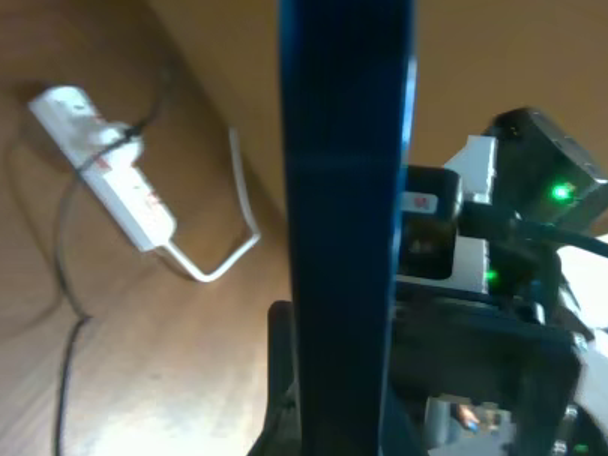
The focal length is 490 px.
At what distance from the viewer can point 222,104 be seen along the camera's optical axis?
943 mm

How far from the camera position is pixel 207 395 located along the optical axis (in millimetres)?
617

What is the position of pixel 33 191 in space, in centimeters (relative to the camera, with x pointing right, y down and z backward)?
(-26.9, -3.7, -51.2)

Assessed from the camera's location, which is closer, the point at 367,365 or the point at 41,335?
the point at 367,365

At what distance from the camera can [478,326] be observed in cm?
17.5

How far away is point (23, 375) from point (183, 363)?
0.654ft

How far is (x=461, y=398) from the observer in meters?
0.180

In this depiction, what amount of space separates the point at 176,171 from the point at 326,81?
73.4 centimetres

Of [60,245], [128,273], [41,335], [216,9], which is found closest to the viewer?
[41,335]

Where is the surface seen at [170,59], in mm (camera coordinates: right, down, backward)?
(-229, -292, -867)

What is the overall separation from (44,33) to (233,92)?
0.363m

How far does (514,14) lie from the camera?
75.5 centimetres

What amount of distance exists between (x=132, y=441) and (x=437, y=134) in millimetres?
668

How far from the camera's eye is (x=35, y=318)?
45.9cm

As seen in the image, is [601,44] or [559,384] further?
[601,44]

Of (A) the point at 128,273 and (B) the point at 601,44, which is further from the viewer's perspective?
(B) the point at 601,44

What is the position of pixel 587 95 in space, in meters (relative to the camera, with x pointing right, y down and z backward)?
(0.481, -0.226, -0.782)

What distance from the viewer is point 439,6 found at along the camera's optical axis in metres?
0.776

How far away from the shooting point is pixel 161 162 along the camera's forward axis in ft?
2.370

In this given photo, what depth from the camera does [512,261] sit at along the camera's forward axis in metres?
0.255

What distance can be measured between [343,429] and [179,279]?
61.7cm

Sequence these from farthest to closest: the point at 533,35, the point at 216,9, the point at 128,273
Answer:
the point at 216,9 > the point at 533,35 > the point at 128,273

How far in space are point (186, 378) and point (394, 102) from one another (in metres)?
0.603
